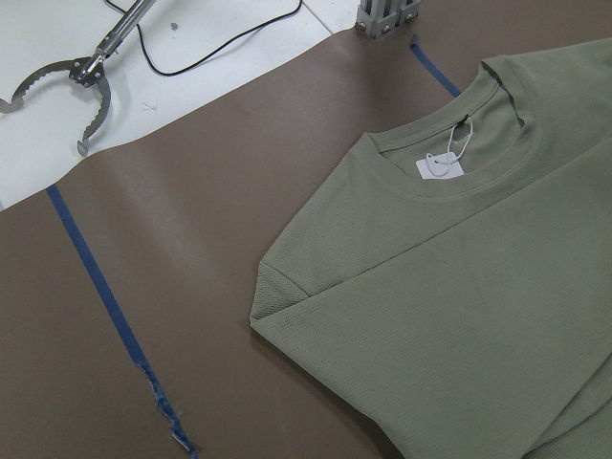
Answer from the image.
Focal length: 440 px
what is distance of the spot at column 239, row 438 to the camera
No need to be exact. -> 34 cm
ok so the spot at column 269, row 229 and the spot at column 515, row 434, which one is further away from the camera in this shot -> The spot at column 269, row 229
the spot at column 168, row 80 or the spot at column 441, row 211 nearer to camera -> The spot at column 441, row 211
What's the depth of the spot at column 510, row 434 in this frame? No need to be exact. -> 34 cm
How far back from the lens is the spot at column 506, row 105? No need to be exact. -> 46 cm
